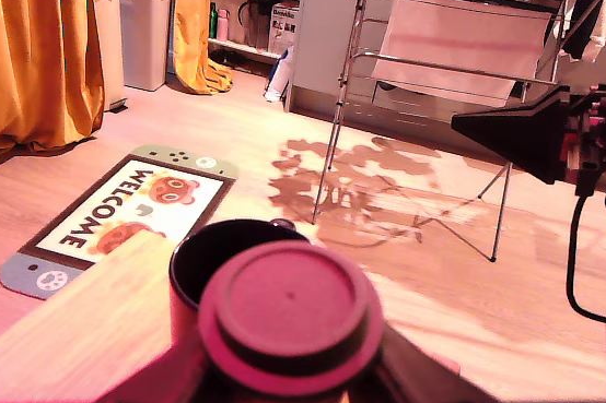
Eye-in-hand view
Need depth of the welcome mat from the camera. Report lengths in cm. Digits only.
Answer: 163
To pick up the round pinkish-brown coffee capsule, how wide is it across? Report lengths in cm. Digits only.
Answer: 3
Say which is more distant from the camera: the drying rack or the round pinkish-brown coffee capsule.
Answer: drying rack
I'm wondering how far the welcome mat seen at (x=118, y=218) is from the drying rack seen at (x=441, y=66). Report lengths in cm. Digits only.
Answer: 115
